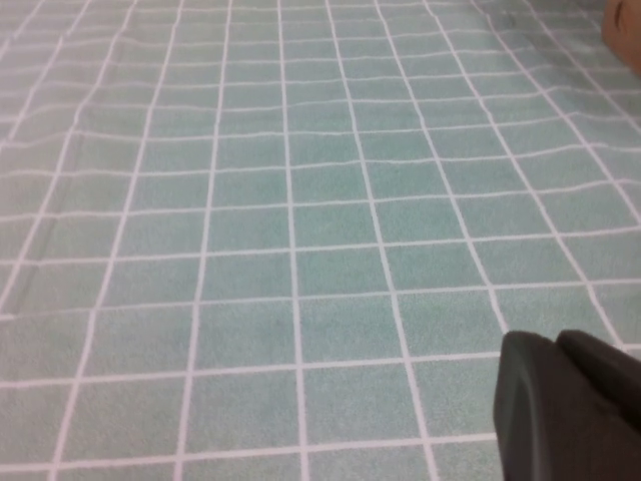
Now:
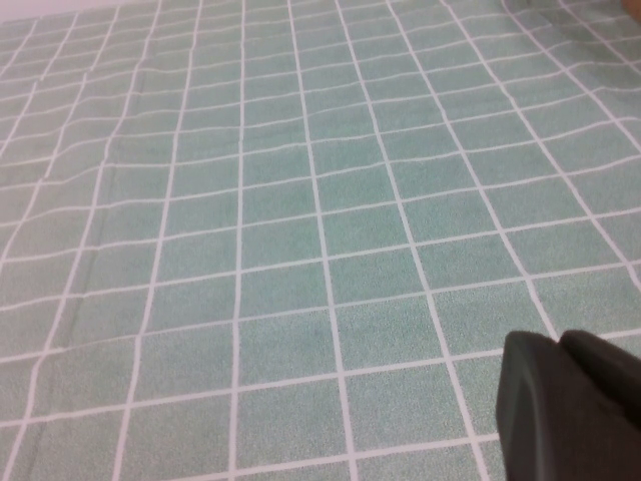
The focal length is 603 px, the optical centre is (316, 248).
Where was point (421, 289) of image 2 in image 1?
[386, 289]
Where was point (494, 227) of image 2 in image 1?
[462, 236]
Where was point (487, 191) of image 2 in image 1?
[458, 200]
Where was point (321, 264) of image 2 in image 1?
[288, 254]
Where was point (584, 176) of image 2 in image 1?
[552, 196]
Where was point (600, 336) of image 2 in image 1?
hidden
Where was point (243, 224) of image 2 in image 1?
[212, 207]
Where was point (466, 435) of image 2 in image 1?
[419, 436]
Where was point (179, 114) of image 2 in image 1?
[156, 89]
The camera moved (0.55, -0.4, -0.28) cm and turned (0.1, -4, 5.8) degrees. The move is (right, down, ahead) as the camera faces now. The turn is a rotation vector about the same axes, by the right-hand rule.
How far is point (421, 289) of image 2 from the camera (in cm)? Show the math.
Match in image 1: (386, 289)
Lens distortion: small
Without the rotation = (386, 289) rotated by (-0.1, 4, -5.8) degrees = (433, 281)
Shift in x = 433 - 421 = 12 px
Pixels from centre = 433 - 316 = 117 px
Depth = (focal length · move right - pixels from centre · move ahead) / shift = (603 · 0.55 - 117 · (-0.28)) / 12 = (331.65 - (-32.76)) / 12 = 364.41 / 12 = 30.4 cm
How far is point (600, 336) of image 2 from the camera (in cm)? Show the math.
Match in image 1: hidden, so can't triangulate
Depth by eye ≈ 26.3 cm
